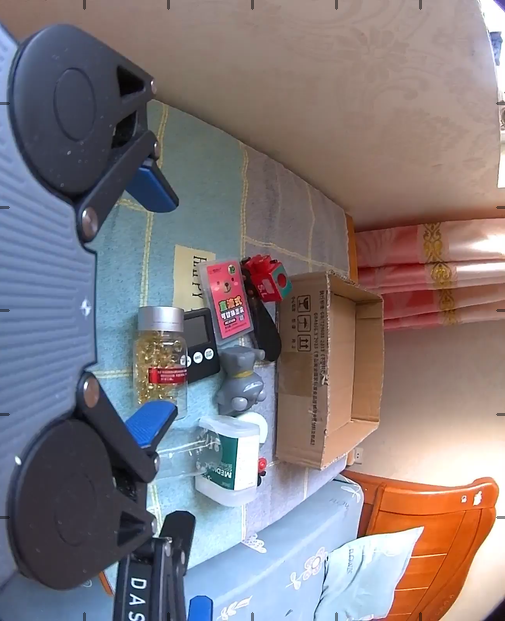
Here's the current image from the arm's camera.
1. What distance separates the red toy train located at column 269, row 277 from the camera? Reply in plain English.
I'd say 0.311 meters.
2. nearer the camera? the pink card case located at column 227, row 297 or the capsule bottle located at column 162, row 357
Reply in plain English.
The capsule bottle is in front.
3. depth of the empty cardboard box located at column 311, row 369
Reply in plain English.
Looks like 0.339 meters.
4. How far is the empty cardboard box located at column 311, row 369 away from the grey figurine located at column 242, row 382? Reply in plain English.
Straight line: 0.096 meters.
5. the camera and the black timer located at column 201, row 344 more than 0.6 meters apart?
No
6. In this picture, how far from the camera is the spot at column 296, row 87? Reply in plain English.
The camera is 0.260 meters from the spot at column 296, row 87.
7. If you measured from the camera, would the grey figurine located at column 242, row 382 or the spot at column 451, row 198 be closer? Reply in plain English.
The grey figurine located at column 242, row 382 is the nearer one.
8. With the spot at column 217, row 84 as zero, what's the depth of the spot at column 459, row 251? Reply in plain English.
My estimate is 0.248 meters.
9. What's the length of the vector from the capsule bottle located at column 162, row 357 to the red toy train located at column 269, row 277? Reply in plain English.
About 0.148 meters.
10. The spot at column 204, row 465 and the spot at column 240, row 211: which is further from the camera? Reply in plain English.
The spot at column 240, row 211, it's more distant.
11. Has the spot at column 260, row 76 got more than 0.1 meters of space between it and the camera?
Yes
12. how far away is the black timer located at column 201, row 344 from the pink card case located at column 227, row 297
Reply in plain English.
They're about 0.059 meters apart.
